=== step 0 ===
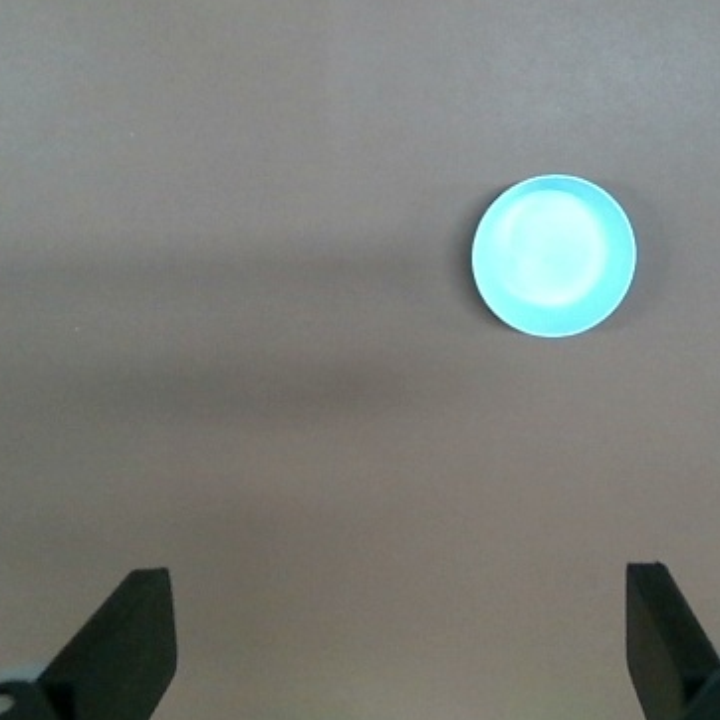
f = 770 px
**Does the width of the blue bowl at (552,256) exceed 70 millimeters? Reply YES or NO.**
YES

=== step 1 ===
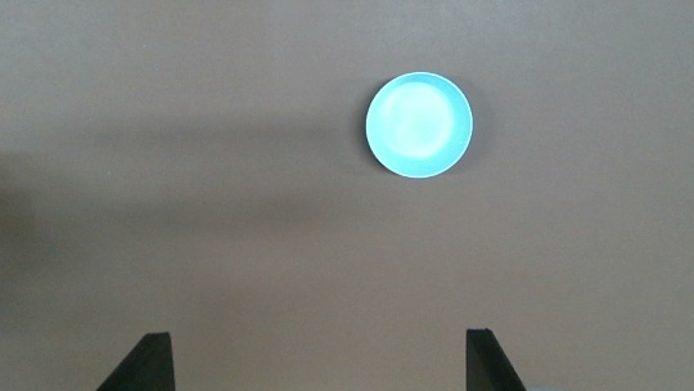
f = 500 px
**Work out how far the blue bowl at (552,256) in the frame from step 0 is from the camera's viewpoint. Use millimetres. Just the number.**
600

